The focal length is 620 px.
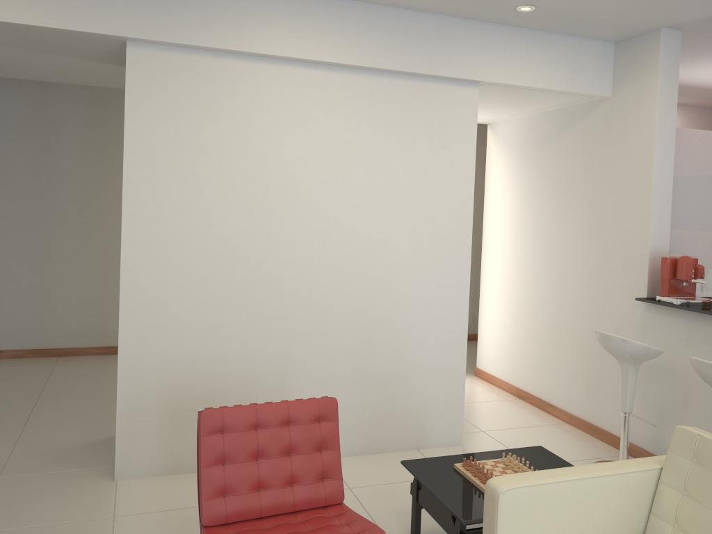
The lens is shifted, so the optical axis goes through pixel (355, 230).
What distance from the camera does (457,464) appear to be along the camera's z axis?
3283mm

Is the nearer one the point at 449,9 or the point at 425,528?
the point at 425,528

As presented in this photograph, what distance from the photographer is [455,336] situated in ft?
15.3

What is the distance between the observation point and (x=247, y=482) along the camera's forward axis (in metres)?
2.86

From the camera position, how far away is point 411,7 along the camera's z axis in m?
4.28

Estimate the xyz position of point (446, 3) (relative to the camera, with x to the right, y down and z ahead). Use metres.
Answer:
(0.61, -1.54, 4.16)

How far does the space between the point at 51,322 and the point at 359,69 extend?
477 centimetres

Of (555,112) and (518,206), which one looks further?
(518,206)

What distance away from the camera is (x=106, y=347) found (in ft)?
23.1

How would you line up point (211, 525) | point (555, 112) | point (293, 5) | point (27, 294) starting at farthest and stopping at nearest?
point (27, 294), point (555, 112), point (293, 5), point (211, 525)

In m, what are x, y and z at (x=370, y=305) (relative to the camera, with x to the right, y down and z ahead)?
(0.11, 0.54, 4.42)

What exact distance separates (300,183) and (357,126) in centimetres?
58

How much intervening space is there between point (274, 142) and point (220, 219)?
0.63 m

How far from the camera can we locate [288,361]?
4236 millimetres

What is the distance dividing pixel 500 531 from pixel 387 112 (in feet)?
9.44

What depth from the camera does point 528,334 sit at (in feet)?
19.4

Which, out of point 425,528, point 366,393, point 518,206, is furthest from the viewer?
point 518,206

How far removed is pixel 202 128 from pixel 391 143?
132 centimetres

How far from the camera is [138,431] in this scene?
12.9 ft

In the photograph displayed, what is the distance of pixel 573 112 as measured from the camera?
17.6 feet

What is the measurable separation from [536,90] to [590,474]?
3.16 meters

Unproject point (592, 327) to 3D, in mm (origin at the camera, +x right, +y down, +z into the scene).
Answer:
(1955, 802, 5082)
